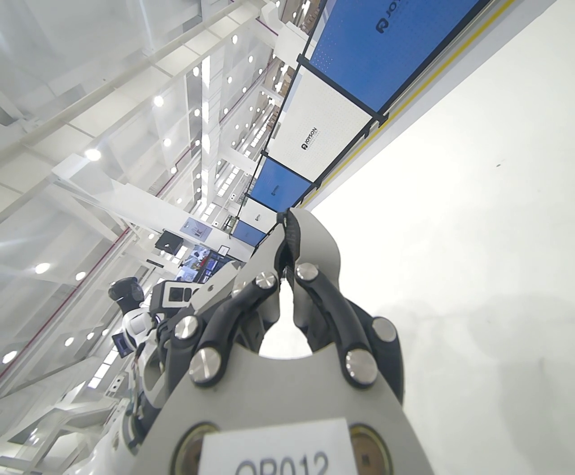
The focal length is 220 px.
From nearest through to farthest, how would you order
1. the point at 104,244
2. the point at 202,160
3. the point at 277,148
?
the point at 277,148, the point at 104,244, the point at 202,160

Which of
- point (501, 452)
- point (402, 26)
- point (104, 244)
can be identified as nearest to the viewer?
point (501, 452)

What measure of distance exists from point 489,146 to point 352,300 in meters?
0.253

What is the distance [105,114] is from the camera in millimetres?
3562

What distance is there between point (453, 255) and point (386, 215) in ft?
0.467

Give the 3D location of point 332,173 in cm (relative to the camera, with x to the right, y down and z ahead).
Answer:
(58.8, -74.1, 289.4)

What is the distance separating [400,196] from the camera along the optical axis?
33.0 cm

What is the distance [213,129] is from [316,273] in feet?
22.387

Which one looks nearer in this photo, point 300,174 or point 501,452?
point 501,452

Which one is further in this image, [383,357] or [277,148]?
[277,148]

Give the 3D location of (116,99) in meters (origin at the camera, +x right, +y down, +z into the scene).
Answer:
(-3.237, -2.333, 3.668)

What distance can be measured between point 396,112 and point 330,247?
2.361 meters

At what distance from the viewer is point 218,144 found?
617.7 cm

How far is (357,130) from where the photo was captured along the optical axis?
2352 millimetres

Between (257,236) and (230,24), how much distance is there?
200.18 inches

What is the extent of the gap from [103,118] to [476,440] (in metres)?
5.285

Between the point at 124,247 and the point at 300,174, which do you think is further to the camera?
the point at 124,247

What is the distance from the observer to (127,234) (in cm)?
516.5

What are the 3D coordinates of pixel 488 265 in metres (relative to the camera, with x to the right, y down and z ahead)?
(0.170, 0.034, 0.175)

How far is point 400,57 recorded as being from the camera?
172.4 centimetres

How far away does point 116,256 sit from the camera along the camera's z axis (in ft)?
16.351

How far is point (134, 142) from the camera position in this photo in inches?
171.86

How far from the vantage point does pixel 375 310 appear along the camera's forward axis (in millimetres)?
260
